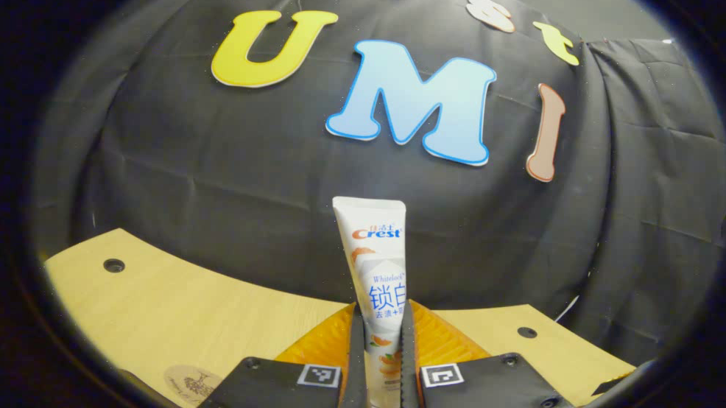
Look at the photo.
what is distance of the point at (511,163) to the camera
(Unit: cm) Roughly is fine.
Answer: 56cm
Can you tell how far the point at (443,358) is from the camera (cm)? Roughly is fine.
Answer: 7cm
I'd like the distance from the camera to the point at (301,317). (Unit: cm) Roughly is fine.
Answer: 42cm
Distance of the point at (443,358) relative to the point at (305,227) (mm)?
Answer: 513mm
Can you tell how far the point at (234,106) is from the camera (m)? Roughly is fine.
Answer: 0.52m
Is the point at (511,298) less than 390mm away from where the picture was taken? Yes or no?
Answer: no
